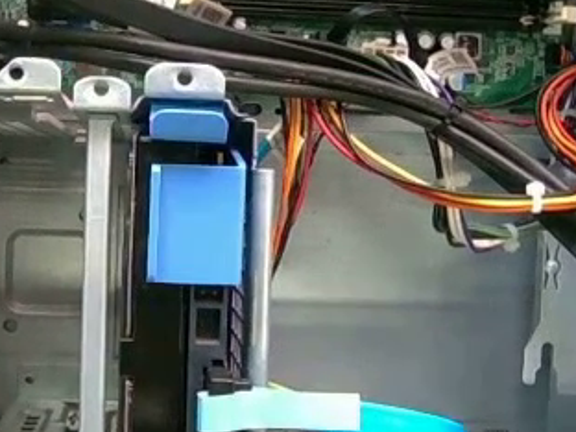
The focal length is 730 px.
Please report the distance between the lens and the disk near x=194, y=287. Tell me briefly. The disk near x=194, y=287 has a depth from the camera of 6.6 in.
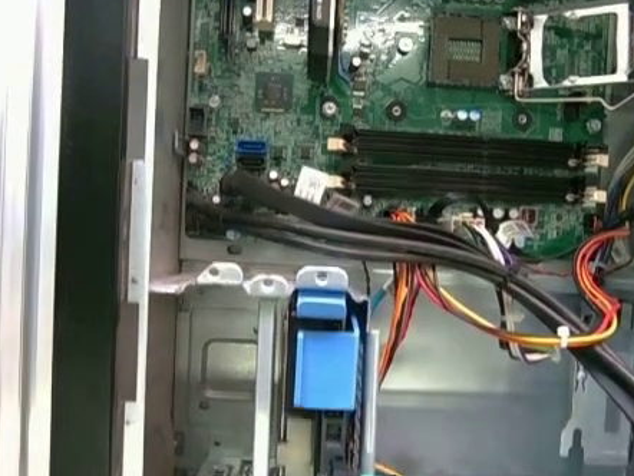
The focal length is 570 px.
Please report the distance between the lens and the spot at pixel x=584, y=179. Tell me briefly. The spot at pixel x=584, y=179 has a depth from the camera of 12.6 in.
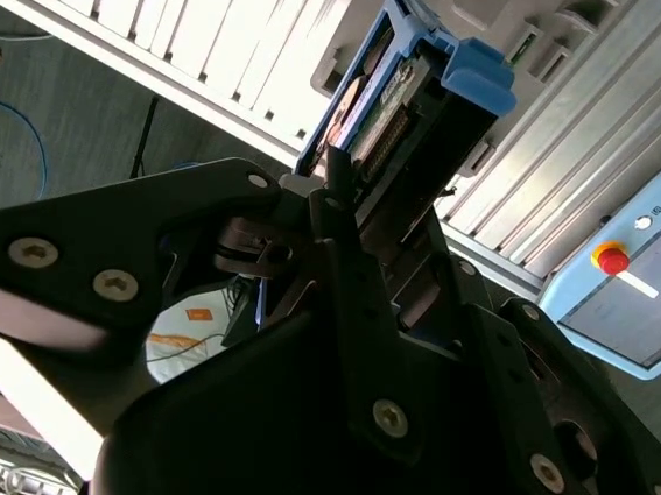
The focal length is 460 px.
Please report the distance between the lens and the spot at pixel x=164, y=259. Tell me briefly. The spot at pixel x=164, y=259 has a depth from the camera of 3.6 in.
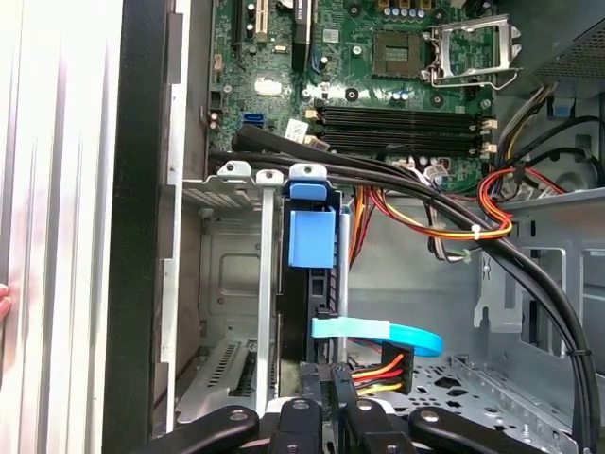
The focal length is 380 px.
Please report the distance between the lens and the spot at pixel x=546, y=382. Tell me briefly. The spot at pixel x=546, y=382 has a depth from the camera of 9.9 in.
